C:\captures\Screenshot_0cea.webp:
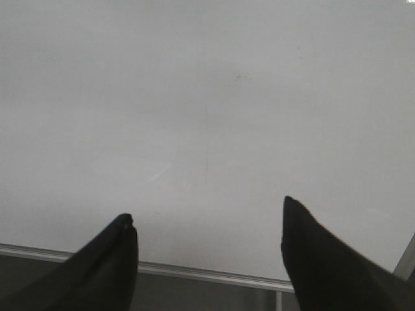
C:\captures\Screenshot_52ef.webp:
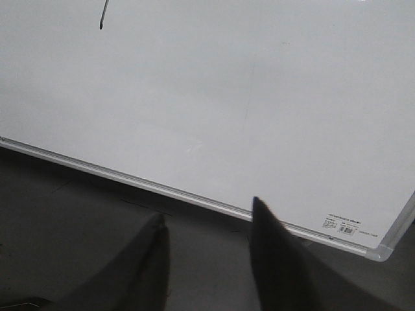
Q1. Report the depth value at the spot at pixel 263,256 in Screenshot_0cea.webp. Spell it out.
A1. thirty-eight centimetres

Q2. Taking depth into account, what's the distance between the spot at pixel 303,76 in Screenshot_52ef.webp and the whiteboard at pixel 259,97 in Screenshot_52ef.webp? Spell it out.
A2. six centimetres

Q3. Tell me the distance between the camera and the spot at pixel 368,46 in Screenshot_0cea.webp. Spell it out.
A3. twenty-seven centimetres

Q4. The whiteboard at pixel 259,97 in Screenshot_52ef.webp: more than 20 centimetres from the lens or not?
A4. yes

